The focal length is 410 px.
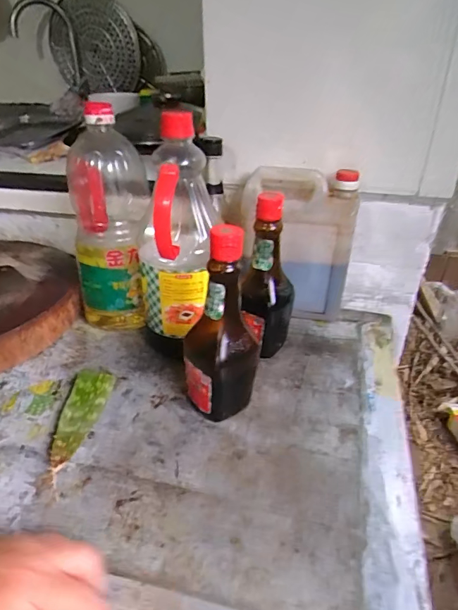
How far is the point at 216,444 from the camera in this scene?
420mm

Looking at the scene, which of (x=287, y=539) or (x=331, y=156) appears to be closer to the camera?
(x=287, y=539)

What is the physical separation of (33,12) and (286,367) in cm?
176.8

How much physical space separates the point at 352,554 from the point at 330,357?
0.258 m

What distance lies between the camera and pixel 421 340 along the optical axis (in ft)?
5.381

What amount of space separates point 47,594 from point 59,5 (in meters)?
1.718

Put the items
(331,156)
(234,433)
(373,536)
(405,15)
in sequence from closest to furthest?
(373,536) → (234,433) → (405,15) → (331,156)

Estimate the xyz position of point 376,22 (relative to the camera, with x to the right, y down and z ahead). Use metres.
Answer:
(0.253, -0.484, 0.701)

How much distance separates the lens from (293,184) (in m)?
0.577

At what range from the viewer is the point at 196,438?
427 mm

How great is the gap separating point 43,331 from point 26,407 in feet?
0.373

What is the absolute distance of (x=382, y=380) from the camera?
52.6 centimetres

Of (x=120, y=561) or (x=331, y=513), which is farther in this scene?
(x=331, y=513)

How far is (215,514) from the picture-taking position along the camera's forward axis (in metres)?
0.352

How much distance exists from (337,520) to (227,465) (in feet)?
0.361

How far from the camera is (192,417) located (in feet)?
1.484

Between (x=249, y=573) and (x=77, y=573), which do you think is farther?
(x=249, y=573)

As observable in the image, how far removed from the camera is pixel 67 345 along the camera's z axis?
558 mm

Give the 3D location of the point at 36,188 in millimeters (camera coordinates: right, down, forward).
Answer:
(-321, -195, 683)

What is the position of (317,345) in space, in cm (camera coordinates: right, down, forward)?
(12.4, 5.7, 57.1)

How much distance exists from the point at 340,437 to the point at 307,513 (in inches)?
3.99

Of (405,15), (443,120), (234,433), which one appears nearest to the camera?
(234,433)

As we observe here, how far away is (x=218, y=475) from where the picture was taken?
38.7 centimetres
